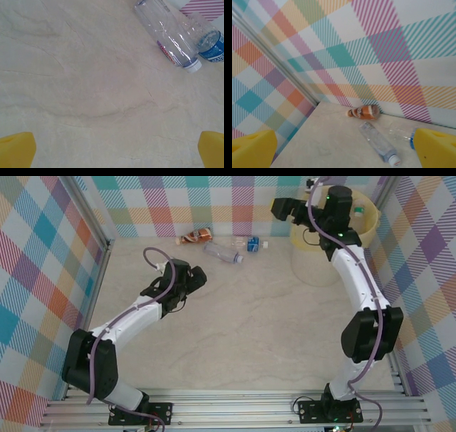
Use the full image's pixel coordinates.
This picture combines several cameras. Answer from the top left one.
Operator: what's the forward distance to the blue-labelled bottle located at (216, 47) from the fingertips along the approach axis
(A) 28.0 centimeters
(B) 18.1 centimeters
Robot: A
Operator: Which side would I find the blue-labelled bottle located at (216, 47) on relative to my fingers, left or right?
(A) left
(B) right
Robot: B
